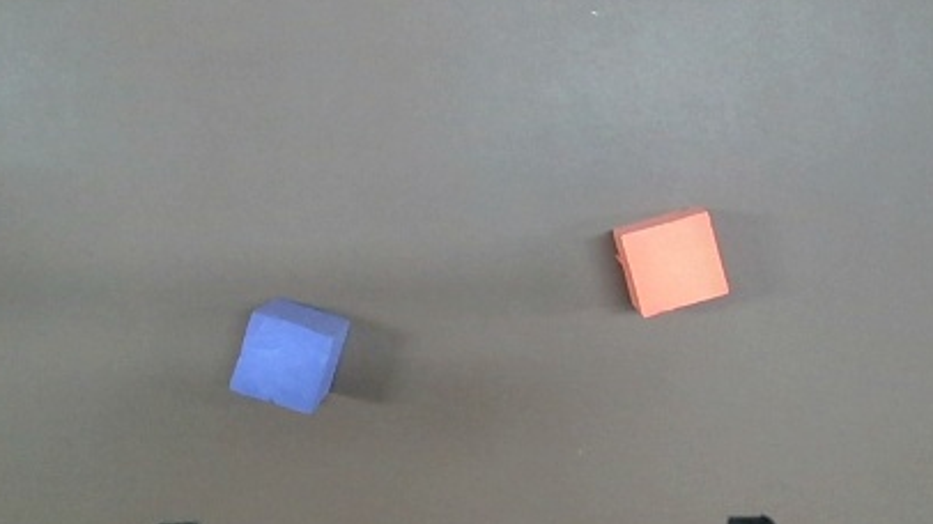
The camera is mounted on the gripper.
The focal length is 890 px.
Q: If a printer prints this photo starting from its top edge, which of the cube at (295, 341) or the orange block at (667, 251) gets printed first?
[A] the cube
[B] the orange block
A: B
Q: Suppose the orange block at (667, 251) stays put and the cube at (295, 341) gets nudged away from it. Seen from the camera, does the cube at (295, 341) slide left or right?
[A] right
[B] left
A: B
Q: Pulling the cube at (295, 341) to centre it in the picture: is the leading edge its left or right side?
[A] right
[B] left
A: A
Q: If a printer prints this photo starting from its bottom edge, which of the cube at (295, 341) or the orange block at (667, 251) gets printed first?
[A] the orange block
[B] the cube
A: B
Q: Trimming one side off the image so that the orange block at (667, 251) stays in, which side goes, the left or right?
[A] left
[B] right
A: A
